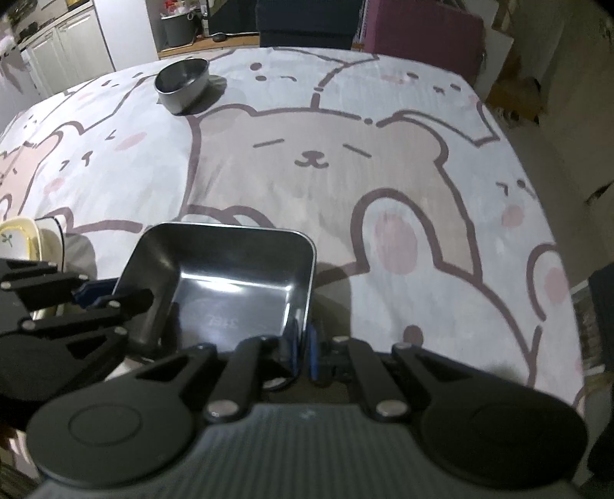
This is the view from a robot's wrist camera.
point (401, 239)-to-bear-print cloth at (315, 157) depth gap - 4.3 centimeters
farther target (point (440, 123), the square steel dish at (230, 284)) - Point (440, 123)
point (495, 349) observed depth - 21.2 centimeters
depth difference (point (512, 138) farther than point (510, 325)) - 136.8 centimeters
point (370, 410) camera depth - 5.6 centimeters
